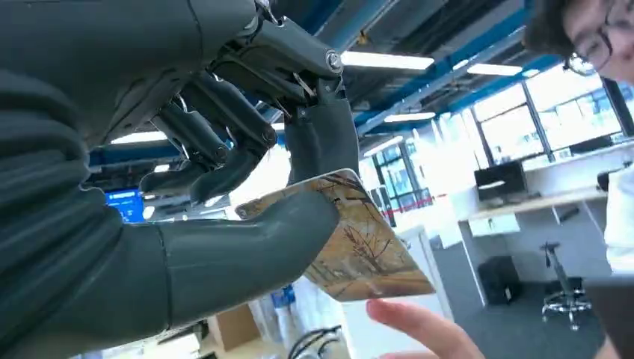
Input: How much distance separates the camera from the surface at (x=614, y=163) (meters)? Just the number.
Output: 1.93
